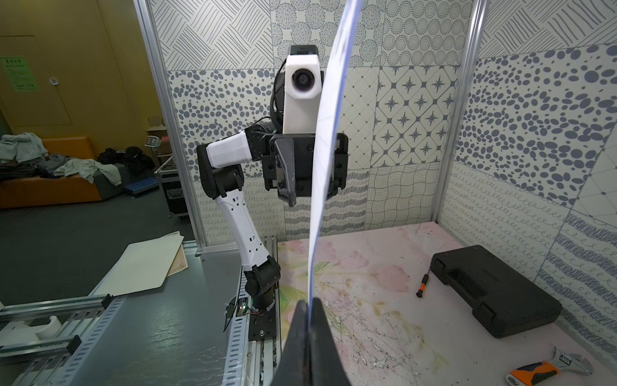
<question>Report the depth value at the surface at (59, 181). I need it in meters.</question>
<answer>That's 2.800m.</answer>
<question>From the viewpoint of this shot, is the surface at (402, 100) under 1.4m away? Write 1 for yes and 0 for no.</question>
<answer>1</answer>
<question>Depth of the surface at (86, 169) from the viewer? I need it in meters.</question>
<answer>That's 2.933m.</answer>
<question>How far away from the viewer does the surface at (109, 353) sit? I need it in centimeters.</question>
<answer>I'd say 51.9cm.</answer>
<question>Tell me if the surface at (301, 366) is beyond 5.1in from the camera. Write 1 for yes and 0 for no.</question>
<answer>0</answer>
